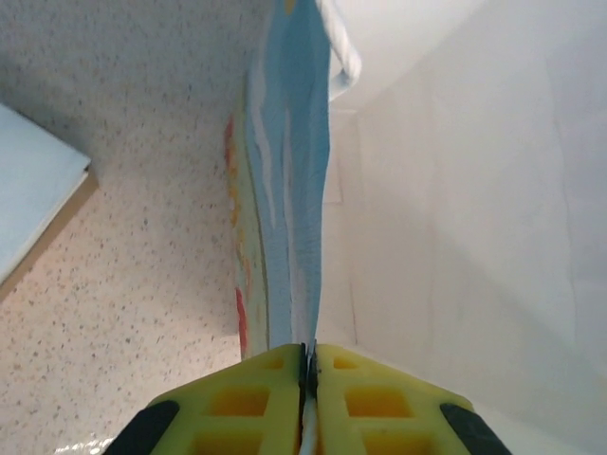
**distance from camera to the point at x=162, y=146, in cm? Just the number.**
35.0

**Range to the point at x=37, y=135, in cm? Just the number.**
25.5

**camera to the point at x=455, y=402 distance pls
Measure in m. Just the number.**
0.062

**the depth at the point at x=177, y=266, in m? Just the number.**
0.344

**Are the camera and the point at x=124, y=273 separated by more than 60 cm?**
no

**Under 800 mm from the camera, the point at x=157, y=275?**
yes

